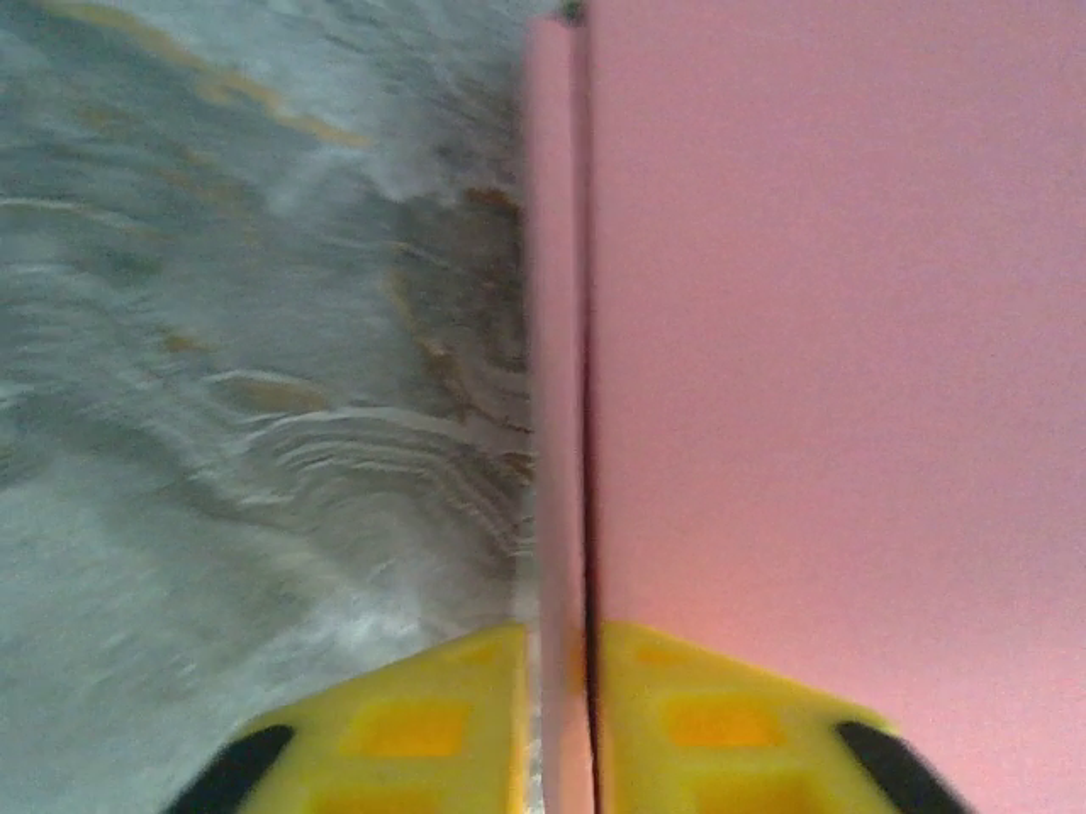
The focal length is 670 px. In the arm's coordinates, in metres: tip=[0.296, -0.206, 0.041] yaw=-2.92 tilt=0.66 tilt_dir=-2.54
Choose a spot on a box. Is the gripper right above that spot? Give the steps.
Box: pixel (815, 340)
Going straight down, the gripper lands at: (466, 581)
Error right in the image ≈ 0.059 m
Error up in the image ≈ 0.040 m
Image right, in the arm's axes = (cos(yaw), sin(yaw)) = (cos(-2.92), sin(-2.92)) = (-0.976, -0.220)
Image up, in the arm's axes = (-sin(yaw), cos(yaw)) = (0.220, -0.976)
Move = error right × image right + error up × image up = 0.059 × (-0.976, -0.220) + 0.040 × (0.220, -0.976) = (-0.049, -0.052) m
Target = tip + move = (0.296, -0.206) + (-0.049, -0.052) = (0.247, -0.258) m
Length of the move = √((-0.049)² + (-0.052)²) = 0.071 m
Lined up (within 0.02 m)? 0.071 ≥ 0.02, so no
